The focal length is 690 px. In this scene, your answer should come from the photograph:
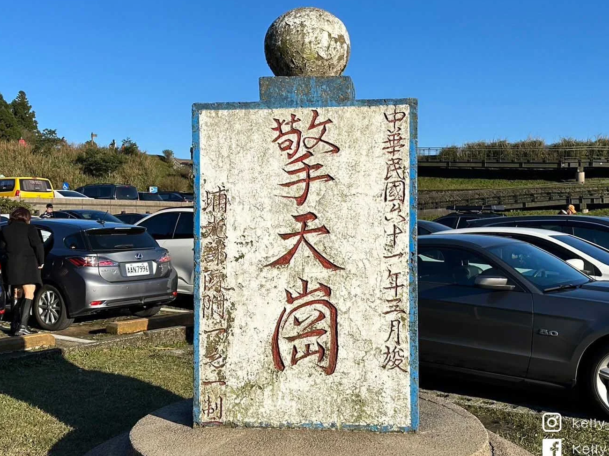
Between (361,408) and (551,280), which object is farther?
(551,280)

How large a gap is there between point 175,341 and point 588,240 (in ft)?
20.5

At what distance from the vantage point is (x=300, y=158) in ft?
13.4

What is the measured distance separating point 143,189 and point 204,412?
1669 inches

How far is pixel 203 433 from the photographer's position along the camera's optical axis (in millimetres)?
4030

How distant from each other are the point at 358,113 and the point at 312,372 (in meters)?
1.54

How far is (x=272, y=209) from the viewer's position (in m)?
4.10

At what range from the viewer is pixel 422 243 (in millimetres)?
7260

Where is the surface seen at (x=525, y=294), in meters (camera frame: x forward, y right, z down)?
(6.16, 1.99, 0.60)

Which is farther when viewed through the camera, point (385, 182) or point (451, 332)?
point (451, 332)

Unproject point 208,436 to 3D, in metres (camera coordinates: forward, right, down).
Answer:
(3.97, -0.55, 1.20)

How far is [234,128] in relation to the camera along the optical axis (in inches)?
163

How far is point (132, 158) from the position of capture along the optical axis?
1882 inches

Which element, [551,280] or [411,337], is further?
[551,280]

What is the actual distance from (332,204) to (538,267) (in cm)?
341

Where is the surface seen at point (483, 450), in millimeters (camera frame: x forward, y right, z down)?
(3807, 989, 1234)

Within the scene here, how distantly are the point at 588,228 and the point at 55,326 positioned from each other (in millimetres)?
7731

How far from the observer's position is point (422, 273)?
22.9 ft

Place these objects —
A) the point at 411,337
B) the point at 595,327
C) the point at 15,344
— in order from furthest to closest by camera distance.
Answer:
1. the point at 15,344
2. the point at 595,327
3. the point at 411,337

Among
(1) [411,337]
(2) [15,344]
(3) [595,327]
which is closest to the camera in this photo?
(1) [411,337]

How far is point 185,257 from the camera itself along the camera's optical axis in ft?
36.1

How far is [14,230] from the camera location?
8312 mm

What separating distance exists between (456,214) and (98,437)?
14.9 metres
